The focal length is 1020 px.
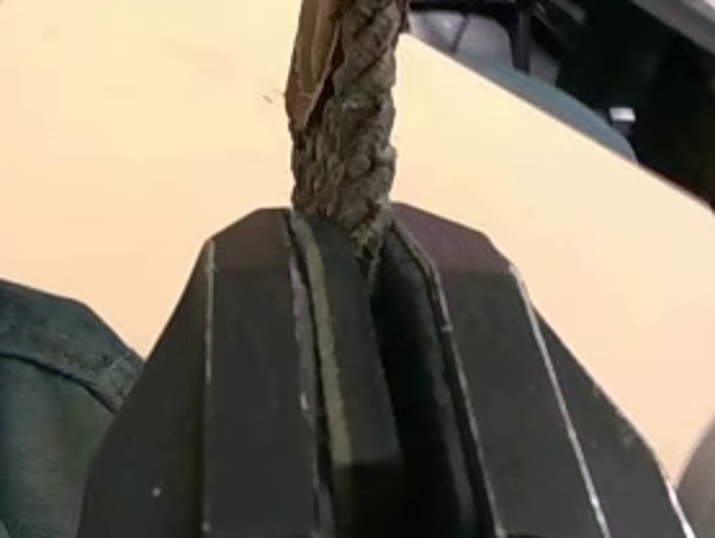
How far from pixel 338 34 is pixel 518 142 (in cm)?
48.9

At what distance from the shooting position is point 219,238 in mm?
79

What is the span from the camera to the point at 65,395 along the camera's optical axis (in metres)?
0.285

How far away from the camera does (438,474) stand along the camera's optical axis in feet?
0.211

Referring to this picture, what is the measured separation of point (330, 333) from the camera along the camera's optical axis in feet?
0.233

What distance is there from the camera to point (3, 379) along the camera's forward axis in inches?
11.03

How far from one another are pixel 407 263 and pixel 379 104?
1.5 centimetres

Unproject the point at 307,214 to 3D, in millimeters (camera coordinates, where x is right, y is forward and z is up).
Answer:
(-5, 88, 5)

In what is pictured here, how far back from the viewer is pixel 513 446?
0.064m

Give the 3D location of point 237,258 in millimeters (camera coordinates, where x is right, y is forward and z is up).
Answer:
(-9, 76, 1)

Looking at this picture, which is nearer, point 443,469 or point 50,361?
point 443,469

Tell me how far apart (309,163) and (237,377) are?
0.109 feet

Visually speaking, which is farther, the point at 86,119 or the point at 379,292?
the point at 86,119

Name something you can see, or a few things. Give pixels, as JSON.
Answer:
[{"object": "table", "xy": [140, 1]}]

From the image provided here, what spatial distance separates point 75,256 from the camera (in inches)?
13.47

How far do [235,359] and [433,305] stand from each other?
1.5 centimetres

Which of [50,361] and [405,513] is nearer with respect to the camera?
[405,513]

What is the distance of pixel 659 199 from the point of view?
60.5 cm
